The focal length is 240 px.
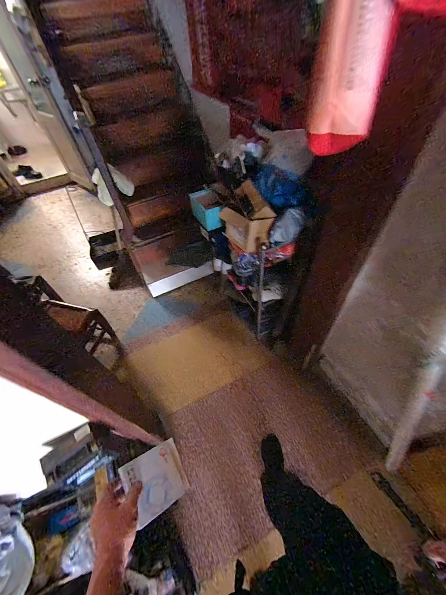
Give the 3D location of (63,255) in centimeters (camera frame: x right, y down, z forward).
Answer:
(-140.8, -37.0, 216.6)

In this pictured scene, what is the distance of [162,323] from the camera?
5.605 ft

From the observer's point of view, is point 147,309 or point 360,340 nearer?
point 360,340

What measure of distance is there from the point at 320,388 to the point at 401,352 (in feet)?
1.730

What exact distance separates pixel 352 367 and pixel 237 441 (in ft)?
2.161

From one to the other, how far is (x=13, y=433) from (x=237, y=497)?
1607 millimetres

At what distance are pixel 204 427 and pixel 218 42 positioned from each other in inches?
75.09

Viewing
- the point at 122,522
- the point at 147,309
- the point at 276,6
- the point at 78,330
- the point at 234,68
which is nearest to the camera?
the point at 122,522

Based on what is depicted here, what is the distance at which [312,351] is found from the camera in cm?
127.8

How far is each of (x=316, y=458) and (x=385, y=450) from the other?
29.5 cm

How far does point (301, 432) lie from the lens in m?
1.222

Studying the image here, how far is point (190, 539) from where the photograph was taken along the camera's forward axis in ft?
3.287

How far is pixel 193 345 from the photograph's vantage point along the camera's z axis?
160.0cm

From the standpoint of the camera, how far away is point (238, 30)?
1090 mm

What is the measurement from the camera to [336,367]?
121.2 centimetres

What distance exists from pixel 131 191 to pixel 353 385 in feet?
5.406

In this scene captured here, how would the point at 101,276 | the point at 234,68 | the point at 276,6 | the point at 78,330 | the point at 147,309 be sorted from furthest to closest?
the point at 101,276, the point at 147,309, the point at 78,330, the point at 234,68, the point at 276,6

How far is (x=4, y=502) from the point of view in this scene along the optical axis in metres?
0.798

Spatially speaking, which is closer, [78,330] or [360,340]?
[360,340]

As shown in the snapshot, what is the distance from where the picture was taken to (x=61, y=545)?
91.1cm

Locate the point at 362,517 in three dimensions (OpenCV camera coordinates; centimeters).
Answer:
(57.6, 90.7, 101.3)

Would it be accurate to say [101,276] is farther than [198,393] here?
Yes

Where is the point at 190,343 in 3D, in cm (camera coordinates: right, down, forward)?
(-21.2, 30.5, 161.0)
